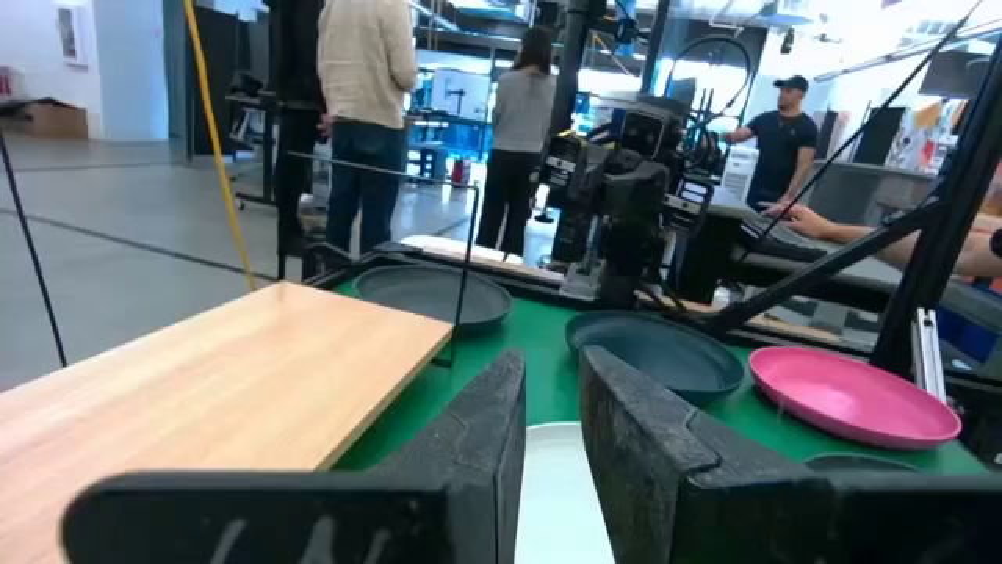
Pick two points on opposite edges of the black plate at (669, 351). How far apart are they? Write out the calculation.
Real span ~ 19.7 cm
Opposite edges: (572, 320), (737, 383)
Apparent span = sqrt((737 - 572)**2 + (383 - 320)**2) = 177 px
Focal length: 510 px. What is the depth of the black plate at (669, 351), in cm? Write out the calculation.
Distance from the camera = focal length * real span / apparent span = 510 * 19.7 / 177 = 56.8 cm
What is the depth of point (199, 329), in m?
0.432
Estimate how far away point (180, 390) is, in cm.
35.2
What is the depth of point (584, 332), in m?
0.623
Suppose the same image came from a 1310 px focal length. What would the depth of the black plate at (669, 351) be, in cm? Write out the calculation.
Distance from the camera = focal length * real span / apparent span = 1310 * 19.7 / 177 = 145.8 cm
